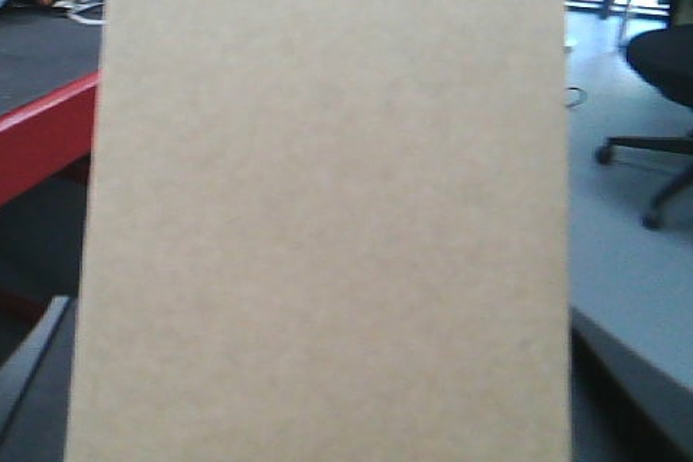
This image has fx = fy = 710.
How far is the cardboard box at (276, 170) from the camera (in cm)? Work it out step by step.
Physical size ≈ 5.1 cm
Opposite edges: (91, 170), (566, 170)
Size in the image = 566 - 91 = 475 px
Depth = focal length · physical size / size in the image = 710 · 5.1 / 475 = 7.6 cm
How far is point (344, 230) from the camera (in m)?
0.075
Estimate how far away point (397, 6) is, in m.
0.077
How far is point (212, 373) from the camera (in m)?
0.073
